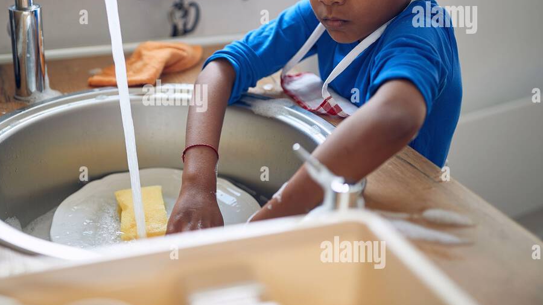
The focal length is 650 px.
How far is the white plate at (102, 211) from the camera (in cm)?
109.5
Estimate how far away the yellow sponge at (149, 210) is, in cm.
100.2
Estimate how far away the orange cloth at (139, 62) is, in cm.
126.4
